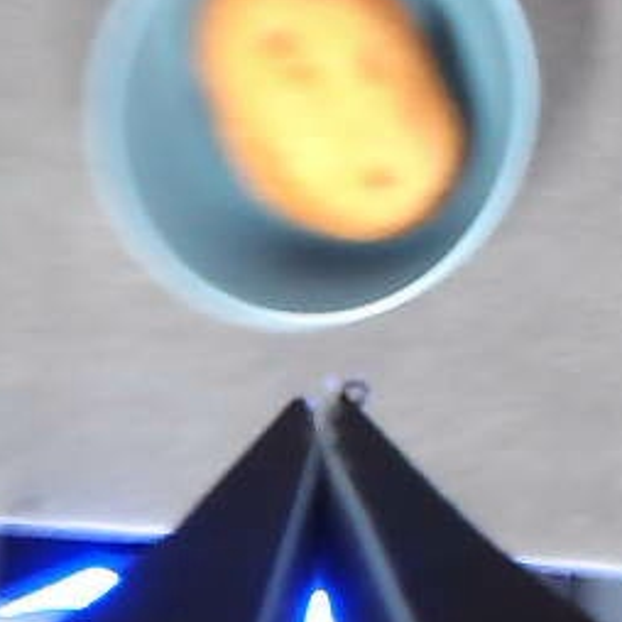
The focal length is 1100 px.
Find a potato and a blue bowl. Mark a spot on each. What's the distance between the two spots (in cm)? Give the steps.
Potato: at (329, 84), depth ≈ 29.6 cm
Blue bowl: at (153, 153), depth ≈ 32.4 cm
Gap across the image ≈ 5.4 cm
Depth gap = 32.4 − 29.6 = 2.8 cm
Distance = √(gap across the image² + depth gap²) = √(5.4² + 2.8²) = 6.1 cm
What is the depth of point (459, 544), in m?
0.094
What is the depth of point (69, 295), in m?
0.372
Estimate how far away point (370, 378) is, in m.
0.350
